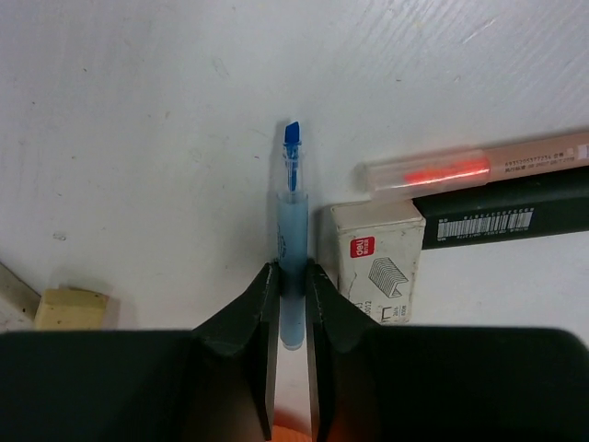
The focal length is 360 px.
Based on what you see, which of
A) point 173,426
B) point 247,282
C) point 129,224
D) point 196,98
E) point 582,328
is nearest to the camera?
point 173,426

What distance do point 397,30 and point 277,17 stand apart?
3.3 cm

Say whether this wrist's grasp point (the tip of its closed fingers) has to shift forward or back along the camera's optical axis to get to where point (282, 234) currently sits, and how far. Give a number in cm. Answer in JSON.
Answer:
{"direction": "back", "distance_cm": 2.2}

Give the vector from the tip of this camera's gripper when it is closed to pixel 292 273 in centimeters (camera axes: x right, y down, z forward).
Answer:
(0.0, -0.1, -1.4)

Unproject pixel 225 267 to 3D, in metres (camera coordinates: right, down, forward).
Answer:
(-0.027, 0.019, 0.146)

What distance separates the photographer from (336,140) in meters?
0.117

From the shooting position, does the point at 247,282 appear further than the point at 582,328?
No

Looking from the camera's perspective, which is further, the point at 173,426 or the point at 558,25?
the point at 558,25

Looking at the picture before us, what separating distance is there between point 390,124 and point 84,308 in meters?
0.131

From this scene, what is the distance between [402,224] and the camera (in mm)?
121

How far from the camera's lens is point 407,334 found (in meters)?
0.034

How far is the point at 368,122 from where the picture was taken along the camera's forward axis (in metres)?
0.114

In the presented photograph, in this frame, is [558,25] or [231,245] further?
[231,245]

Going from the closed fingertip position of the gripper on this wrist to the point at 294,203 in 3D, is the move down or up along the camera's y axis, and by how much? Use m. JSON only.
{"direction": "up", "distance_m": 0.026}

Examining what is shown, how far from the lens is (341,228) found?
121 millimetres

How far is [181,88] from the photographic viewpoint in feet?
0.344

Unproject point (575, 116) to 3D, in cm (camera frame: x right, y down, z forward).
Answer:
(9.3, -3.4, 11.7)

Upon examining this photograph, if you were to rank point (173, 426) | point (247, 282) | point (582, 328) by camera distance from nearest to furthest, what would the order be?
point (173, 426), point (247, 282), point (582, 328)

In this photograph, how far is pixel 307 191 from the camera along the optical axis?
128mm

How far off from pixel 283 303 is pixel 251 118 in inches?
2.82

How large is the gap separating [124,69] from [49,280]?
0.095 metres

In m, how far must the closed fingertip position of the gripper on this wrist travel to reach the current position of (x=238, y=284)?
0.023

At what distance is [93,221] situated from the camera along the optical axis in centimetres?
12.9

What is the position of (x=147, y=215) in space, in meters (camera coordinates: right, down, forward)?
(-0.051, -0.001, 0.129)

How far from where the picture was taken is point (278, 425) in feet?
0.726

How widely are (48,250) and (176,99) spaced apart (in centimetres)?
8.0

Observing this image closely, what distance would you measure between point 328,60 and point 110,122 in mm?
67
